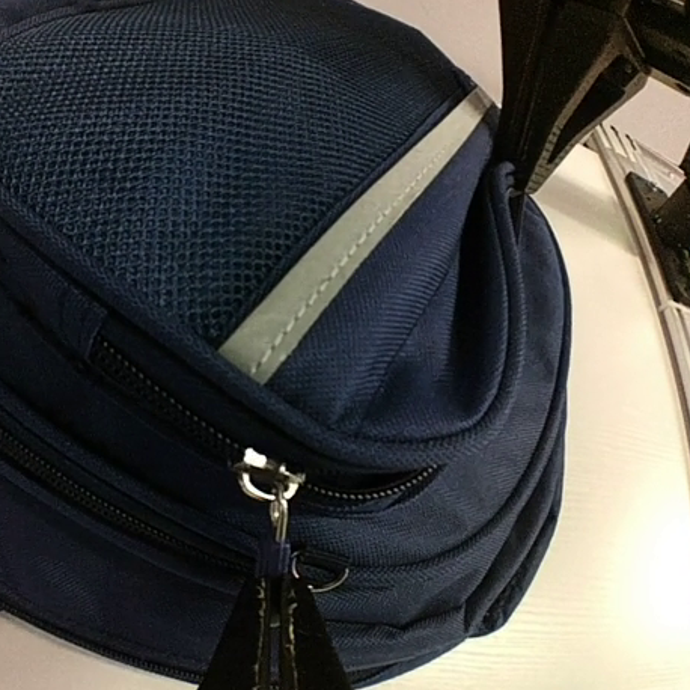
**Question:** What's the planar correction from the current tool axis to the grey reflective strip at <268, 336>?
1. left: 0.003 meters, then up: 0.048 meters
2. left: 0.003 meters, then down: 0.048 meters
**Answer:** 1.

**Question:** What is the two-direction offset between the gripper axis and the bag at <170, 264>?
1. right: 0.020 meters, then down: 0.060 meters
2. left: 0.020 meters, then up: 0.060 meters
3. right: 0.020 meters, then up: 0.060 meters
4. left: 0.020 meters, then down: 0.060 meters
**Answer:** 2.

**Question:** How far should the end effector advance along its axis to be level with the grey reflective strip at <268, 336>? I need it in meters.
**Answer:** 0.019 meters

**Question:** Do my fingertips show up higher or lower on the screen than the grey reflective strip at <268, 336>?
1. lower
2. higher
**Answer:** 1.

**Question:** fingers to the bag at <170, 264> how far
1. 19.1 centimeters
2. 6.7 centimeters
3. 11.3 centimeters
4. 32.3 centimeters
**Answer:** 2.

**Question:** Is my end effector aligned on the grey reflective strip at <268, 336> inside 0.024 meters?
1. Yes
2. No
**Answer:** 2.

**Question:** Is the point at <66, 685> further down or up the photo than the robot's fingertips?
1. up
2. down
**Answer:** 2.

